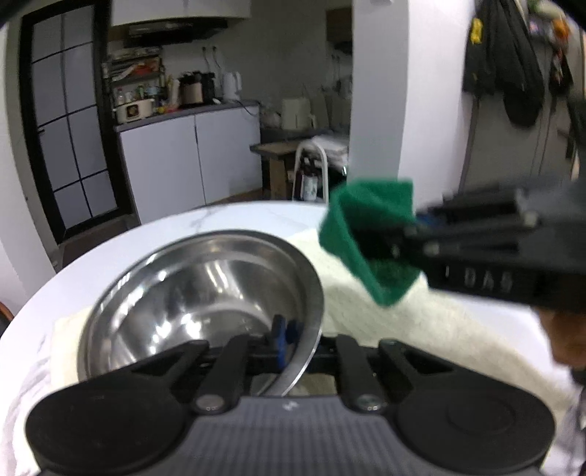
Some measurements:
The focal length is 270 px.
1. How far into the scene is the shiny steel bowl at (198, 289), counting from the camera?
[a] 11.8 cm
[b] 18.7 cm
b
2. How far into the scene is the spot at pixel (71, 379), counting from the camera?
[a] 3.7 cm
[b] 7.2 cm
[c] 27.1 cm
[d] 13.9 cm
d
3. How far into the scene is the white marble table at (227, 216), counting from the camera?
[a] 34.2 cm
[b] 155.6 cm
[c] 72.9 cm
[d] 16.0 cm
a
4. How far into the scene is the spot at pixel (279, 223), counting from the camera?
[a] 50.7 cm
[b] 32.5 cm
b
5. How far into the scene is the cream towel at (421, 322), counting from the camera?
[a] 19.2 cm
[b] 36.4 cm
a
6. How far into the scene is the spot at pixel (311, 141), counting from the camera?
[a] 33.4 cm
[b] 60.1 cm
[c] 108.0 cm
c
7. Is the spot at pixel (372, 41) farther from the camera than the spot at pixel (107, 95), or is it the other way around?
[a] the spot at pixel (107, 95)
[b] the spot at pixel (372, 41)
a
